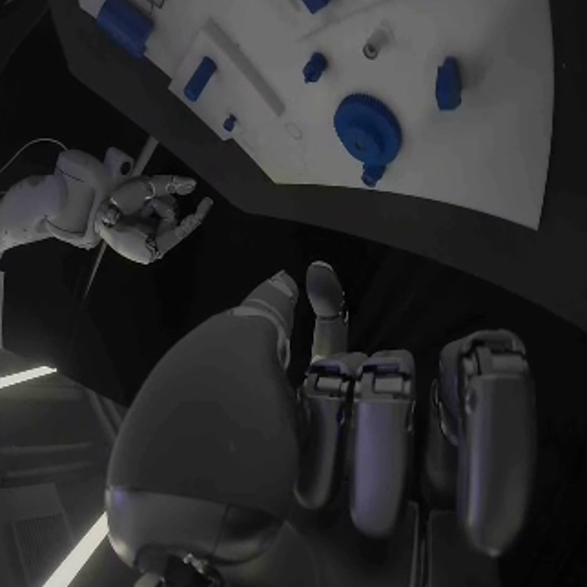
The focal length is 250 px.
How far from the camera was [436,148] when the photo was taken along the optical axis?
17.4 cm

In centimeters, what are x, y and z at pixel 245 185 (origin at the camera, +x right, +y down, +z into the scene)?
(-10.9, -20.1, 54.9)

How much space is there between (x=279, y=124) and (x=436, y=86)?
8.02 inches

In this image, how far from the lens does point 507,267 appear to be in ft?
0.710

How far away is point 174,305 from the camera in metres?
0.960

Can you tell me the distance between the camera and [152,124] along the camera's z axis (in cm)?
48.1

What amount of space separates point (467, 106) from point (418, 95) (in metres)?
0.036

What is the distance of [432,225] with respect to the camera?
26.5cm

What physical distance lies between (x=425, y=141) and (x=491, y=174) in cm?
5.7

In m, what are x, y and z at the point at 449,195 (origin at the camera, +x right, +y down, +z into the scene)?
(0.149, -0.079, 0.207)

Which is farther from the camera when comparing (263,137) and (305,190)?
(305,190)

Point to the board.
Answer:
(465,0)

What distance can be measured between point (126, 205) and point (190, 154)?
1.040 ft

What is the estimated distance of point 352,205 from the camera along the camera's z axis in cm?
36.1

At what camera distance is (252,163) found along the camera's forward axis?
43.5 cm

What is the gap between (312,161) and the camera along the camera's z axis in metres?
0.313

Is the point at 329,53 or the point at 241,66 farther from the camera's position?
the point at 241,66

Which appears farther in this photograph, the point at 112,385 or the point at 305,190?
the point at 112,385
